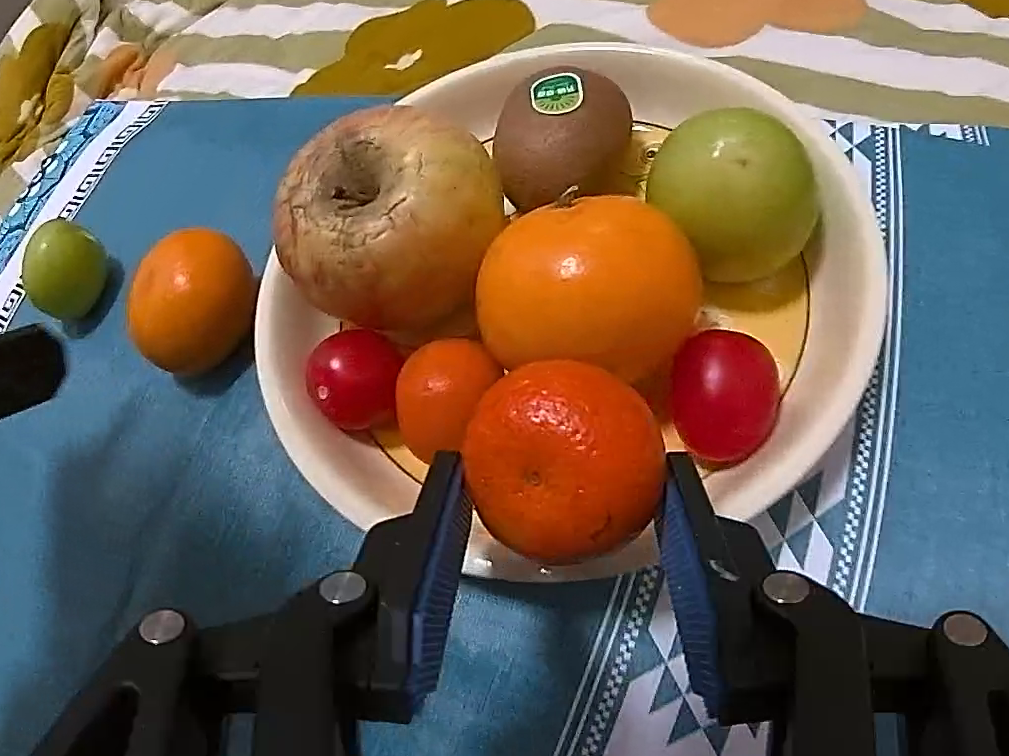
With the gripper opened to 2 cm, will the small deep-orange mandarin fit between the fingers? No.
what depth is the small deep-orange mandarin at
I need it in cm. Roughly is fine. Around 10 cm.
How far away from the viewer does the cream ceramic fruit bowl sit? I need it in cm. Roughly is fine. Around 17 cm.
